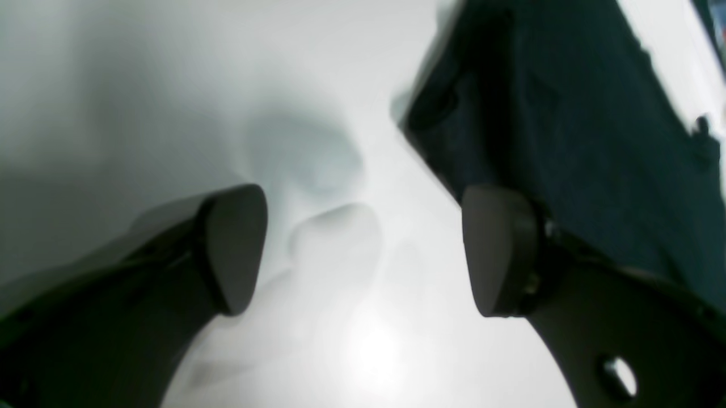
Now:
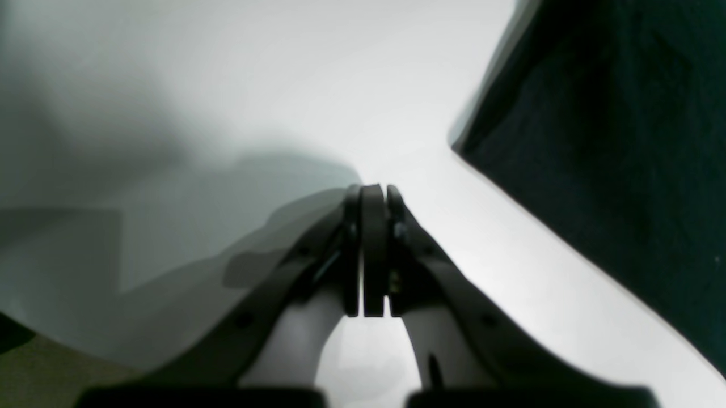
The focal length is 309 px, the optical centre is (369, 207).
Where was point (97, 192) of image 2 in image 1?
out of view
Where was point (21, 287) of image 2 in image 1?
out of view
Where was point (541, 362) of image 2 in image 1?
on the gripper
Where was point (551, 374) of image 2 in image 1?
on the gripper
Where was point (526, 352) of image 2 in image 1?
on the gripper
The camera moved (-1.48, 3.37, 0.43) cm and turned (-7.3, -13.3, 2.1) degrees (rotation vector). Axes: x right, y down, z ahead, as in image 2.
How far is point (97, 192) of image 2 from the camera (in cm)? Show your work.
In image 1: out of view, so can't triangulate
Estimated depth ≈ 10.7 cm
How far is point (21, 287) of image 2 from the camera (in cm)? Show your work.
In image 1: out of view, so can't triangulate
Estimated depth ≈ 10.5 cm
